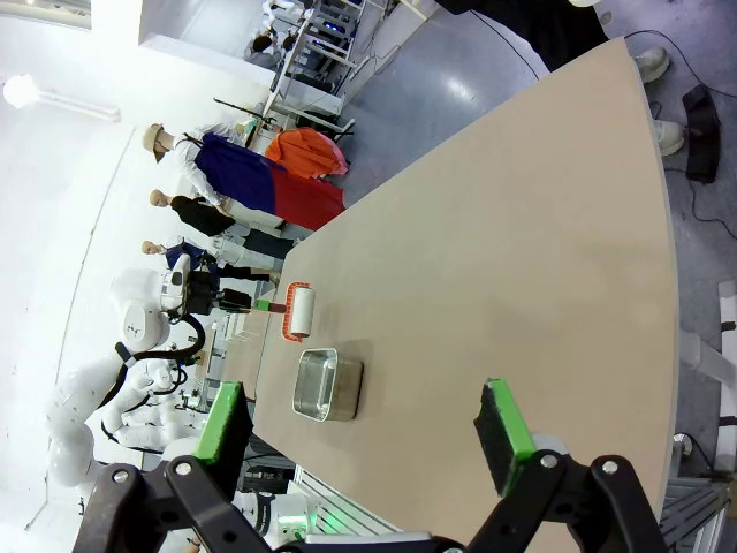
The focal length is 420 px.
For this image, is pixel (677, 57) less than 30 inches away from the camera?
no

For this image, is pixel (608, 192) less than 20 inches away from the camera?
yes

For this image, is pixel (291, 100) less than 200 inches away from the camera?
yes

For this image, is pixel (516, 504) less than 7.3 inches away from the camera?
yes

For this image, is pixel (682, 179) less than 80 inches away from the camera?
yes

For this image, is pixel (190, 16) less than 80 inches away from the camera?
no

